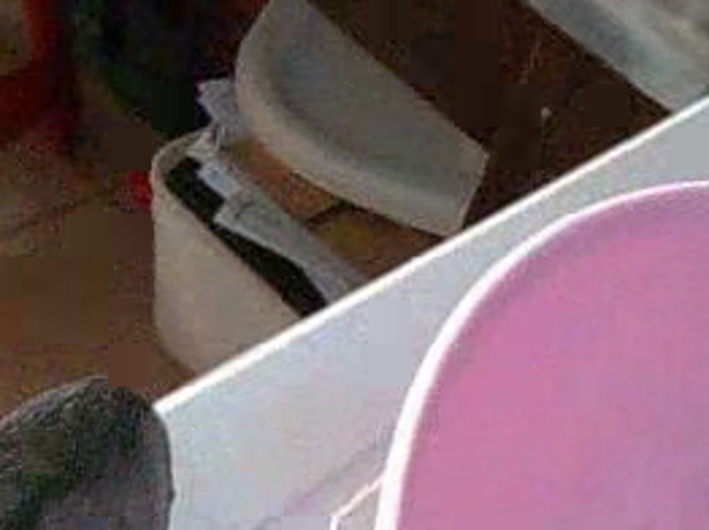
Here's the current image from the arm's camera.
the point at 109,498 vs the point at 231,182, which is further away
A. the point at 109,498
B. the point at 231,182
B
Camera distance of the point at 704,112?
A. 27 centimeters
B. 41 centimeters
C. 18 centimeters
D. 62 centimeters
A
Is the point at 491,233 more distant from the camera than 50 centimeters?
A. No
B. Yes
A
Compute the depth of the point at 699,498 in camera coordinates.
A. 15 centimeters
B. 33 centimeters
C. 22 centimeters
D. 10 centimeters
A
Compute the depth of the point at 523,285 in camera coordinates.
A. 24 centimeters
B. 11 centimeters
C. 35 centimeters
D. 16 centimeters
B
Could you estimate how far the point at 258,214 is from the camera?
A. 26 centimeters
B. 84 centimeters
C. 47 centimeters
B
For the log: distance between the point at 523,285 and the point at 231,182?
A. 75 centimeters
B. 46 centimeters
A
